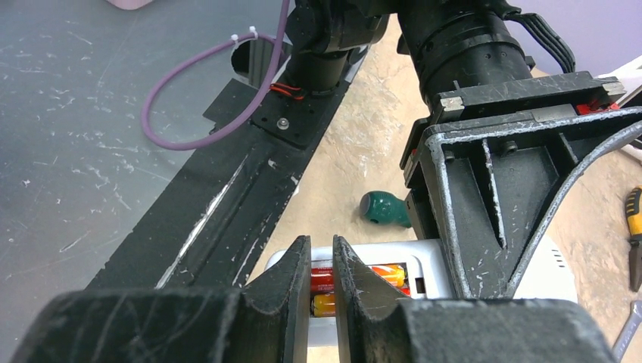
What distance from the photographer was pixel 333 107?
400mm

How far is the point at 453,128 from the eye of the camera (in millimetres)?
143

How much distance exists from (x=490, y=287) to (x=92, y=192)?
0.319 metres

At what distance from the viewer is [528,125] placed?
5.60 inches

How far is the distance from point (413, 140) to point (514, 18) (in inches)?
3.52

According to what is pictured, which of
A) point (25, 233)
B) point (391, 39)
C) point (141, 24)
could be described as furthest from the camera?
point (391, 39)

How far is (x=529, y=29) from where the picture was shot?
17.0cm

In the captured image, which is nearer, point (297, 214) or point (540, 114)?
point (540, 114)

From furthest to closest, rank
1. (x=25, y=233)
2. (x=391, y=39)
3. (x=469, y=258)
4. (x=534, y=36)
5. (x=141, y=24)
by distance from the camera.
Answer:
(x=391, y=39) → (x=141, y=24) → (x=25, y=233) → (x=534, y=36) → (x=469, y=258)

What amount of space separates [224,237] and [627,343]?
432 millimetres

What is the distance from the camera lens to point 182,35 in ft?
1.308

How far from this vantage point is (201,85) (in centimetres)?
37.0

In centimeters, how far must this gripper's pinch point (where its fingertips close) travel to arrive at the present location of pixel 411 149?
7.2

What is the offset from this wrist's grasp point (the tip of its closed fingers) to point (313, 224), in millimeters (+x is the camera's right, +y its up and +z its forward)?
(-11, -12, 177)

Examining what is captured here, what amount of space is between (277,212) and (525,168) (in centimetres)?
22.5

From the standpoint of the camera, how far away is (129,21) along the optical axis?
39.1 cm

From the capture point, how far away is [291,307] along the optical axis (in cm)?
7.0

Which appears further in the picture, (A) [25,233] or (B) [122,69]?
(B) [122,69]

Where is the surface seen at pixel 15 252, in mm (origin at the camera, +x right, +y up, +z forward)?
(-245, -52, 256)

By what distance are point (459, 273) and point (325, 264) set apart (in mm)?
56

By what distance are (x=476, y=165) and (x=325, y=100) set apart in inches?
10.85

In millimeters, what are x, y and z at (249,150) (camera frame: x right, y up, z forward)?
(-82, 38, 348)

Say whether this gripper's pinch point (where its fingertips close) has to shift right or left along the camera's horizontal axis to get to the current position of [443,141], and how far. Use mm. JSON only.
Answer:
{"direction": "right", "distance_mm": 52}

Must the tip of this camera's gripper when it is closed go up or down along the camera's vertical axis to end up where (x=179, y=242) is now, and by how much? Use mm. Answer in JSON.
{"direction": "down", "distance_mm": 23}

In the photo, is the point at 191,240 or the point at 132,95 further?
the point at 132,95

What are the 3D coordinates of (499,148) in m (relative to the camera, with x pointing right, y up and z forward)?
(0.079, 0.017, 0.149)

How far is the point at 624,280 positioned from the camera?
1.259ft
